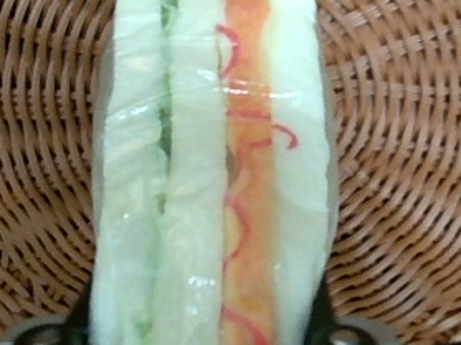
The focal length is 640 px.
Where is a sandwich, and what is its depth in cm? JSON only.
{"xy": [217, 139], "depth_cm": 13.2}
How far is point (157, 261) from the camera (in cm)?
12.3
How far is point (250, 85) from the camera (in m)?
0.137
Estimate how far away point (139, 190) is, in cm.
12.9
